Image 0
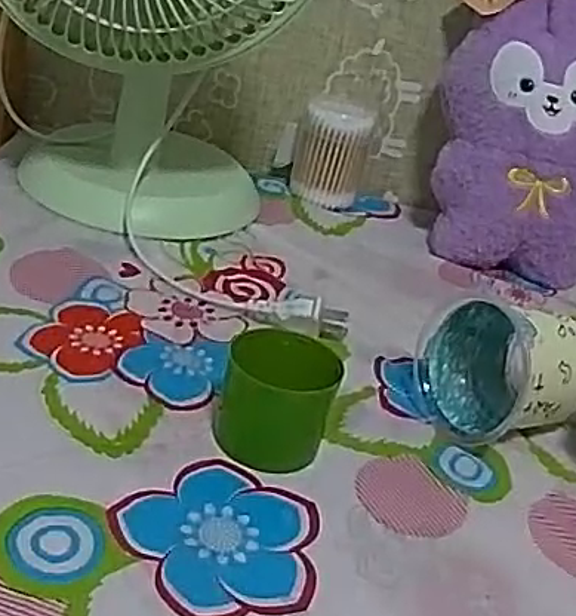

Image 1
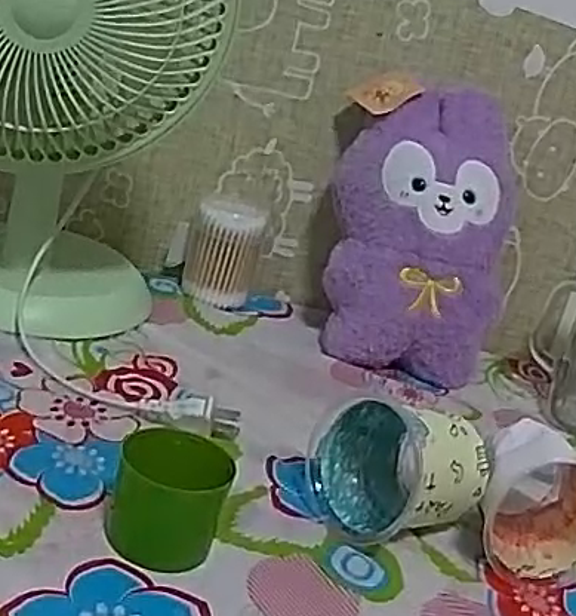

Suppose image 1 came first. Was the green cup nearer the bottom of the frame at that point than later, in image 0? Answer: yes
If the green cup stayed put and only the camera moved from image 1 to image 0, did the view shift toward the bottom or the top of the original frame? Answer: the bottom
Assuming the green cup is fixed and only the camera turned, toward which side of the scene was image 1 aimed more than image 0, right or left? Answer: right
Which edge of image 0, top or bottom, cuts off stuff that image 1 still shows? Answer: top
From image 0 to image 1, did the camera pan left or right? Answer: right
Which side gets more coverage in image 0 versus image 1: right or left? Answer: left
